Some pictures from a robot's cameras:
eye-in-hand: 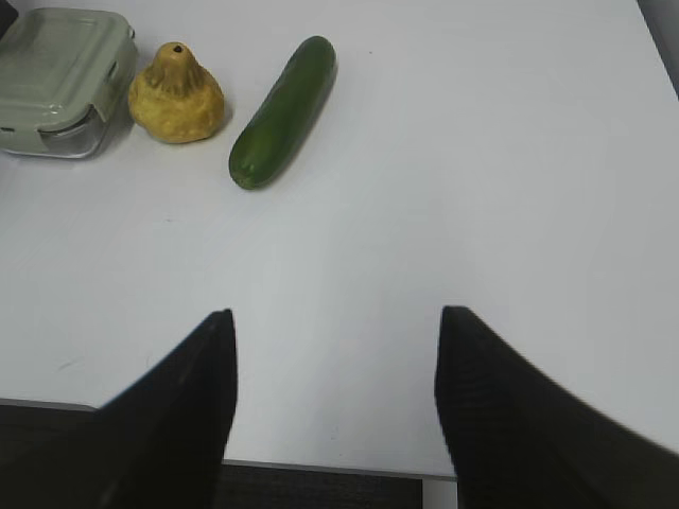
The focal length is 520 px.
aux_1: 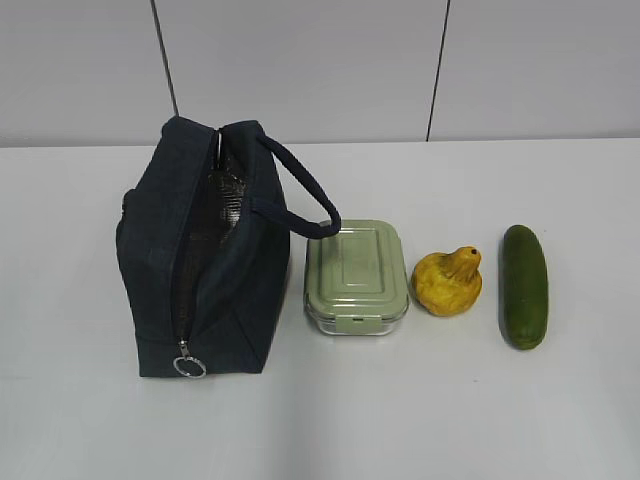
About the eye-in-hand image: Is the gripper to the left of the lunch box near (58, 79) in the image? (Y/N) N
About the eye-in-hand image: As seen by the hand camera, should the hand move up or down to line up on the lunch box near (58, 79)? Go up to aim at the lunch box near (58, 79).
